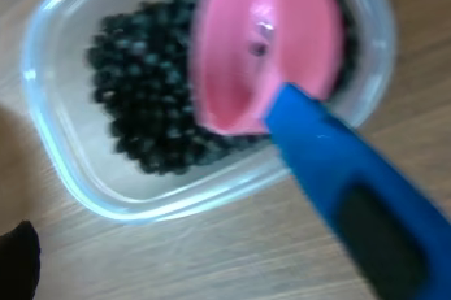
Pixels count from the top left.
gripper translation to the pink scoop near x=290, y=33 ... right 2 cm / up 2 cm / forward 9 cm
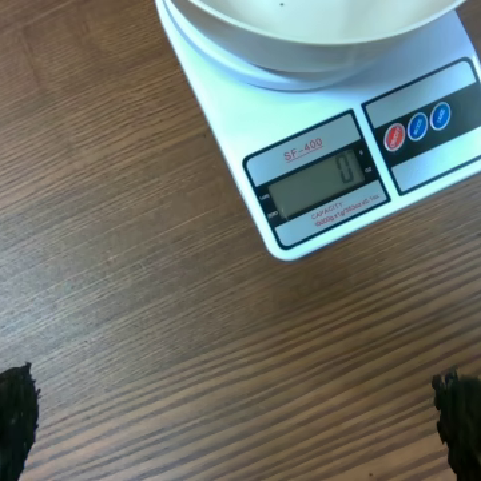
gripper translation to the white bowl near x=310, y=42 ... right 2 cm / up 7 cm / forward 10 cm
